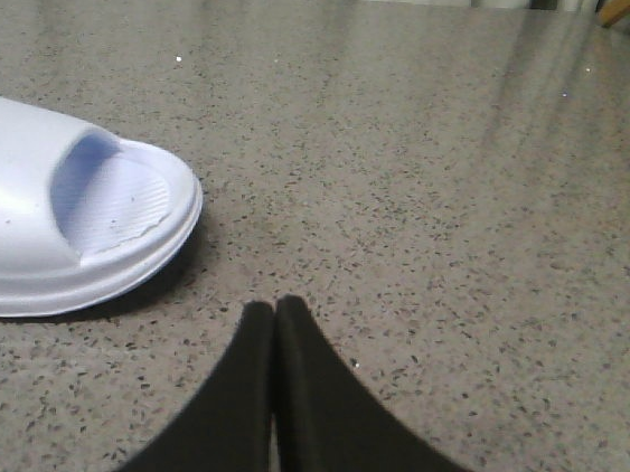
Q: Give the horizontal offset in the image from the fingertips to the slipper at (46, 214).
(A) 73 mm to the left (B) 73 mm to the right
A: (A) 73 mm to the left
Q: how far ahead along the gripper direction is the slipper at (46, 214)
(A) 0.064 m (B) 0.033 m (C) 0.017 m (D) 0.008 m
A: (A) 0.064 m
